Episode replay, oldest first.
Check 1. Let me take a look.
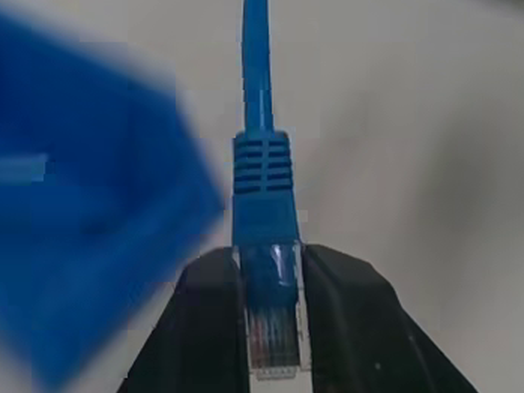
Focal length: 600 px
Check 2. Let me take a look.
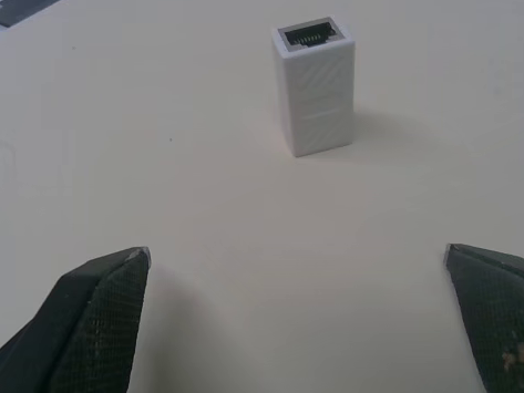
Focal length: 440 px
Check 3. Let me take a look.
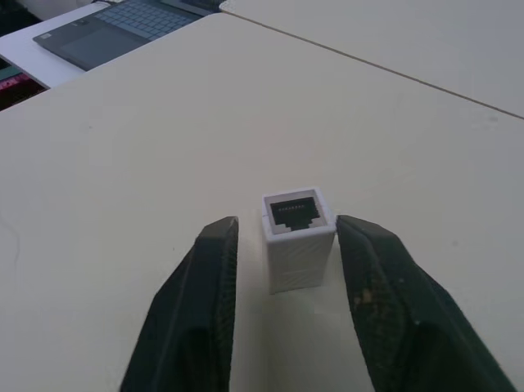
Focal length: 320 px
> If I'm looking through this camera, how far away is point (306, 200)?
107 mm
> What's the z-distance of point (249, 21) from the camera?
304 mm
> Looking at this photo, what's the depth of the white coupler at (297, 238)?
95 mm
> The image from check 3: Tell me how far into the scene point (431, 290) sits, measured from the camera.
65 mm
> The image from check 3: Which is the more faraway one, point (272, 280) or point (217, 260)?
Point (272, 280)
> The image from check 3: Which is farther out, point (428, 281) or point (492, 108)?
Point (492, 108)
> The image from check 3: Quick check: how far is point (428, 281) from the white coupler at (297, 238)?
38 mm
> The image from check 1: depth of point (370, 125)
371 mm
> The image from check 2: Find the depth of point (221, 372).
100 mm
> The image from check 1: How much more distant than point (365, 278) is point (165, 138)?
167 mm
